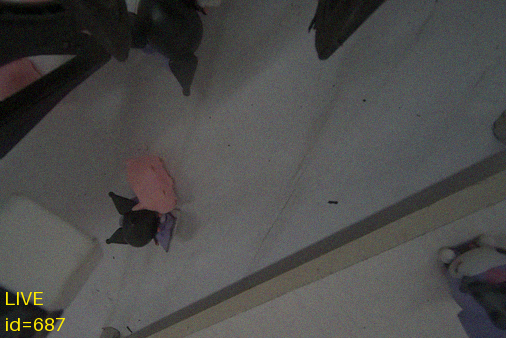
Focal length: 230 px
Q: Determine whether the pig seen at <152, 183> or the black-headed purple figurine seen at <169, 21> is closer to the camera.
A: black-headed purple figurine
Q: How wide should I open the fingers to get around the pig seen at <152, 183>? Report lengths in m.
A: 0.032
